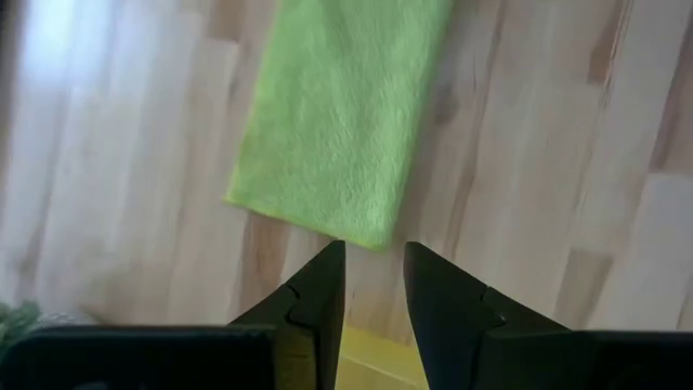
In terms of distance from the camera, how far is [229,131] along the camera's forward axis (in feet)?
1.061

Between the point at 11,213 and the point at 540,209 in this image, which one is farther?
the point at 11,213

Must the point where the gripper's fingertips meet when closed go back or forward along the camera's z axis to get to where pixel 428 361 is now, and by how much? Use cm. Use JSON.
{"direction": "back", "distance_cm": 2.4}

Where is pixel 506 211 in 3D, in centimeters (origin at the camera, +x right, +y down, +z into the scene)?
(12.6, 1.1, 28.2)

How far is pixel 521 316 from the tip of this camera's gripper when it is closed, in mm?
52

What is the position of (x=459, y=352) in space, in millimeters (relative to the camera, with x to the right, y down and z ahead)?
(22, 30, 68)

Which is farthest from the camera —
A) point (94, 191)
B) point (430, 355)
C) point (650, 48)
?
point (94, 191)

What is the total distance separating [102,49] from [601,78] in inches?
17.86

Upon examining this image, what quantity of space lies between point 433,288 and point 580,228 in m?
0.251

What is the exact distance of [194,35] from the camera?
33.0cm

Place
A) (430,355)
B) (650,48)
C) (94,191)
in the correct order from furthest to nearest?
(94,191), (650,48), (430,355)

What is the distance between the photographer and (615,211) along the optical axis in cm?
26.8

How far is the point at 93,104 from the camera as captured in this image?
0.349m

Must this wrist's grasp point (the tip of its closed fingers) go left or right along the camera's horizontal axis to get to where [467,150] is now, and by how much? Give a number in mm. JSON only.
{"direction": "right", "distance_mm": 86}

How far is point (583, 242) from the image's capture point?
0.272 metres

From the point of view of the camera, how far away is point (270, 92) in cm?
31.6

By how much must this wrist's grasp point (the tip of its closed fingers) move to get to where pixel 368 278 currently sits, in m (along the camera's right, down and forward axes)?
(0.006, 0.050, 0.191)

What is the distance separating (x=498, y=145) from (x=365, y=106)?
0.114 metres

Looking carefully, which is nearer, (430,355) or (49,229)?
(430,355)

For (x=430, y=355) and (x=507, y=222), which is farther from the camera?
(x=507, y=222)

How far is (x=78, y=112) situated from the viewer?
0.352 metres

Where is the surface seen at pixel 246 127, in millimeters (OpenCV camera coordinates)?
(-94, -65, 320)

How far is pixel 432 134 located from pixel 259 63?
6.64 inches

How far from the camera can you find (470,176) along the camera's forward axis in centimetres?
28.6

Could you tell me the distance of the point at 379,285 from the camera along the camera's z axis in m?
0.299

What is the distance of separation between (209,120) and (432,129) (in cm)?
20.4

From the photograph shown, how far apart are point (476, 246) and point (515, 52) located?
160 millimetres
